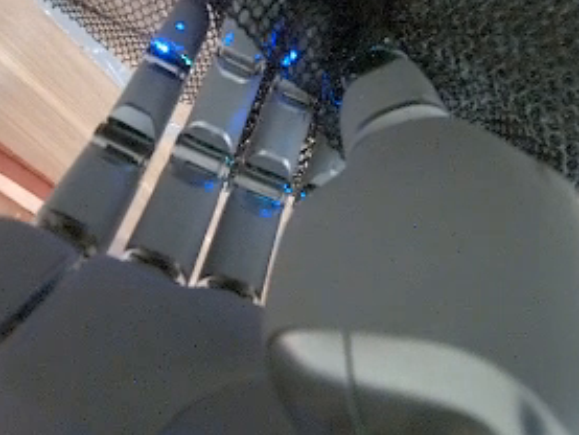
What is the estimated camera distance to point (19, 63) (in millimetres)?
266

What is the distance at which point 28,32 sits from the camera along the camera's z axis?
0.764 feet

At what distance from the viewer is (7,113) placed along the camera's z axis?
0.35m

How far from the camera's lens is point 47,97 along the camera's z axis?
0.29 m
